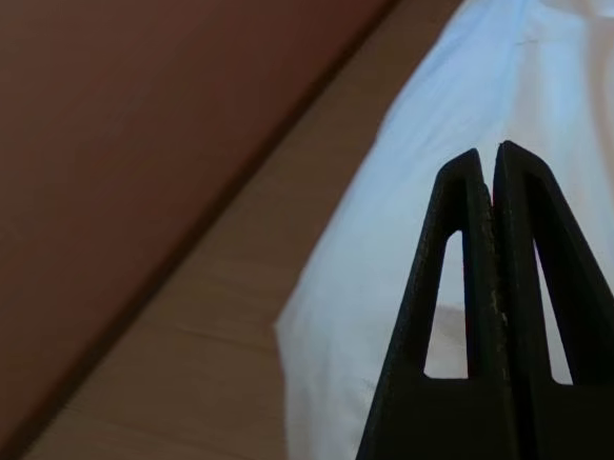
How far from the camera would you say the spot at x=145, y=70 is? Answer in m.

The camera is 1.30 metres from the spot at x=145, y=70.

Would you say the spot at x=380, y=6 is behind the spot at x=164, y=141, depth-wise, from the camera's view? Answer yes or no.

Yes

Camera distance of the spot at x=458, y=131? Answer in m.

The spot at x=458, y=131 sits about 0.56 metres away.

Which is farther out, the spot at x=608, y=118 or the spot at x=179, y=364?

The more distant is the spot at x=179, y=364.

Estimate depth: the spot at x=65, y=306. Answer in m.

About 1.24 metres from the camera.

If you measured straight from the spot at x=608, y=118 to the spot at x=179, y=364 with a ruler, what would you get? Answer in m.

Roughly 0.94 metres in a straight line.

